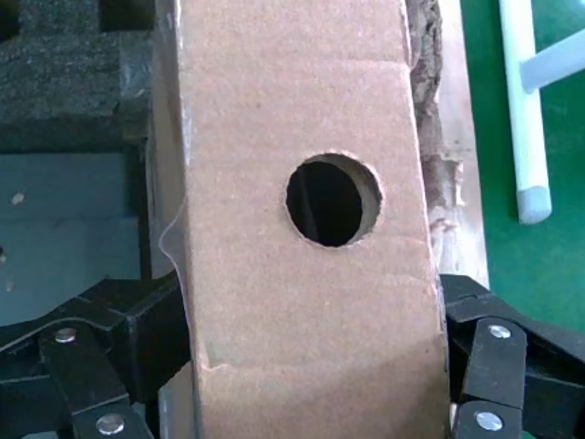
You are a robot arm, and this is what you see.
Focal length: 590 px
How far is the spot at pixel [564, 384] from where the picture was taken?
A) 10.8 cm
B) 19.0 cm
A
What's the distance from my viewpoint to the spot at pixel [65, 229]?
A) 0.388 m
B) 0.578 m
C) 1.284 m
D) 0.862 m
A
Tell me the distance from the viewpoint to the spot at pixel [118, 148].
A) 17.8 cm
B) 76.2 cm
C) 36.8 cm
C
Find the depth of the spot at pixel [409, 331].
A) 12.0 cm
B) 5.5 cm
A
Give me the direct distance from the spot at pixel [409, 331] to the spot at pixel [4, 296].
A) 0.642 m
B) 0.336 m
B
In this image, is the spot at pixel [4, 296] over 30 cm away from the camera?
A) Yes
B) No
A
